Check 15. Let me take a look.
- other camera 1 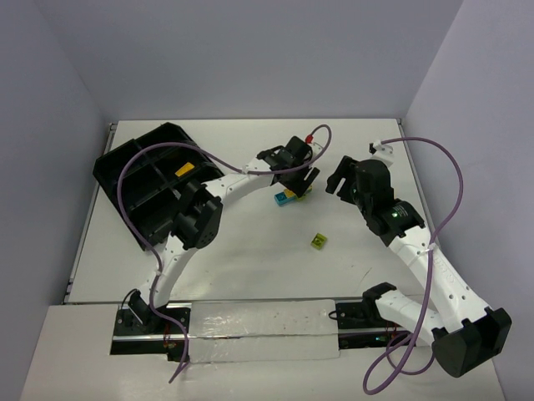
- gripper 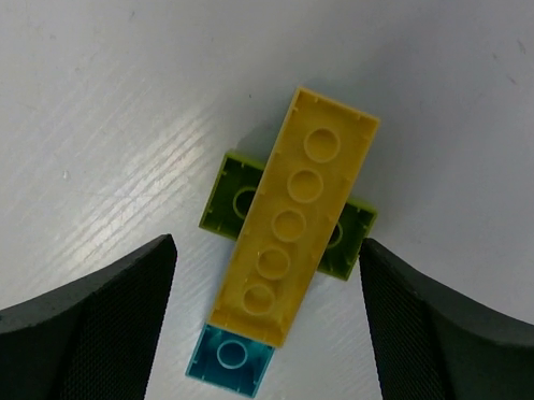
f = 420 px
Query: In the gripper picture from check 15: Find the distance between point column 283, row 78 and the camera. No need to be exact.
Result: 17 cm
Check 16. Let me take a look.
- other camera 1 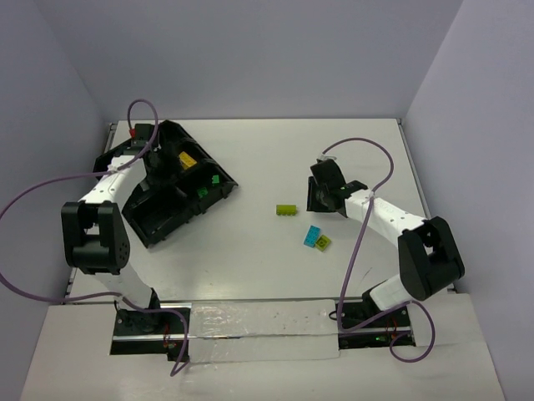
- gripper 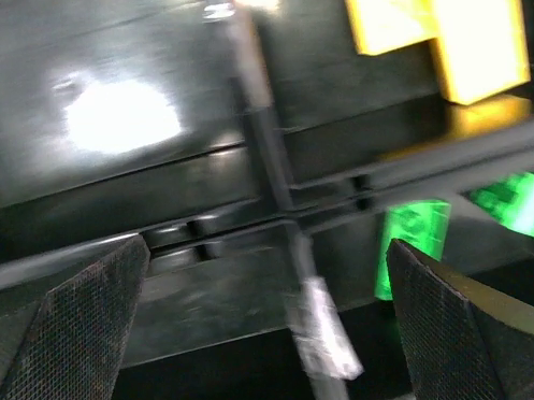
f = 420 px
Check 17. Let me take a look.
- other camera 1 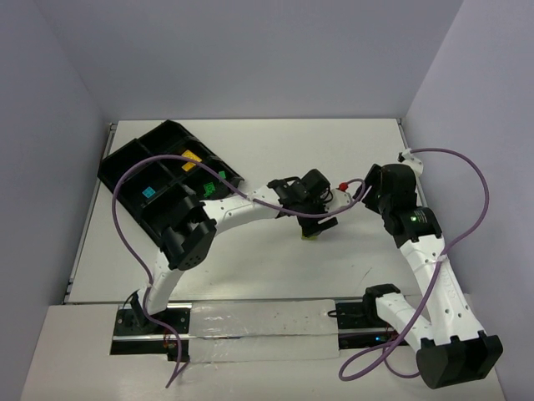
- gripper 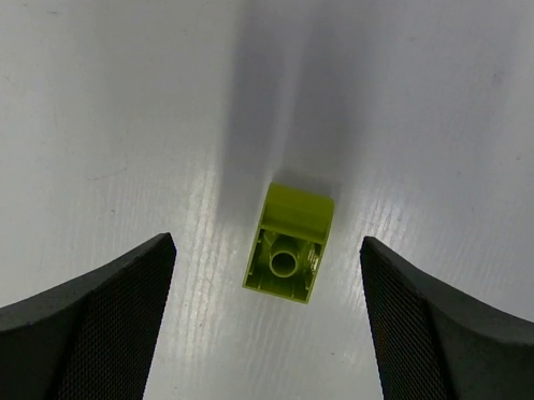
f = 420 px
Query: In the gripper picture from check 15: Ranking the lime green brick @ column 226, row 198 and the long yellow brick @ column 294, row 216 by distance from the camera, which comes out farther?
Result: The lime green brick
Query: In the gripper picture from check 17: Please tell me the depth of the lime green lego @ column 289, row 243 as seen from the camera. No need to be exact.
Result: 19 cm
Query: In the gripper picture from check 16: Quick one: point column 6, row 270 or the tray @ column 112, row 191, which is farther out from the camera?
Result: The tray @ column 112, row 191
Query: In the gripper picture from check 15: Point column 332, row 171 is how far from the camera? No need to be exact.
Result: 13 cm
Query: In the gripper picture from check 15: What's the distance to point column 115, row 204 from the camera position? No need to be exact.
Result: 18 cm
